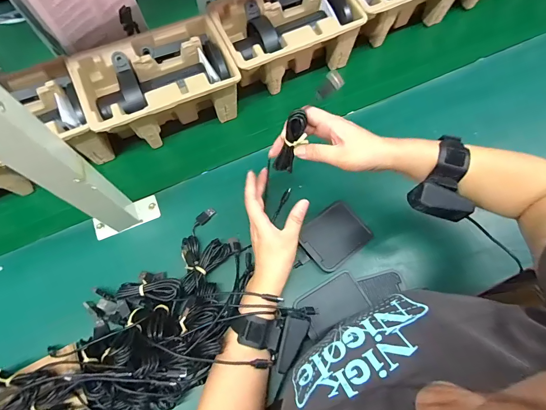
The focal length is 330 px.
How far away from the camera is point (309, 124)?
0.40 m

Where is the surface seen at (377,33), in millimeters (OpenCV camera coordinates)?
(193, -316, 604)

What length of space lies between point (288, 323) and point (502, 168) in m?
0.31

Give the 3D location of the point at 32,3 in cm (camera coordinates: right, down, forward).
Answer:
(-32.7, -27.3, 44.5)

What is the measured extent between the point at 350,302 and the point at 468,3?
64.5 centimetres

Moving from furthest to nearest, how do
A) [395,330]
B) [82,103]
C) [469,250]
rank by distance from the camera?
[469,250]
[82,103]
[395,330]

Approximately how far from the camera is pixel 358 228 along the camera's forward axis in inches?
19.93

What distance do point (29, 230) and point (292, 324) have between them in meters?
0.58

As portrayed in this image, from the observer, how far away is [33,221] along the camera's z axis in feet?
2.10

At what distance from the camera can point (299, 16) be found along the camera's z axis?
1.853 ft

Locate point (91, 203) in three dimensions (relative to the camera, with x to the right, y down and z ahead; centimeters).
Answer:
(-22.2, -0.2, 40.0)

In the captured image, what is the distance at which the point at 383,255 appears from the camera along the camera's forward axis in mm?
501

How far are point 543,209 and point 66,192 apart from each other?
521mm

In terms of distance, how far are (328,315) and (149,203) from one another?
0.32m

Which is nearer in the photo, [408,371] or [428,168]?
[408,371]

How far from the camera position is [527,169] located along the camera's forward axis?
36.4 centimetres

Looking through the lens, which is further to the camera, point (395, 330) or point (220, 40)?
point (220, 40)

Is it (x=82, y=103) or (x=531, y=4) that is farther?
(x=531, y=4)

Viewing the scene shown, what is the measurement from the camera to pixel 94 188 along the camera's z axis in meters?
0.38

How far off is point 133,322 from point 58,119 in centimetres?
30.8

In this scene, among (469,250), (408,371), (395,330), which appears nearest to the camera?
(408,371)

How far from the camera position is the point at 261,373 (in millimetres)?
411

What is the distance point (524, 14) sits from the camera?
2.426ft
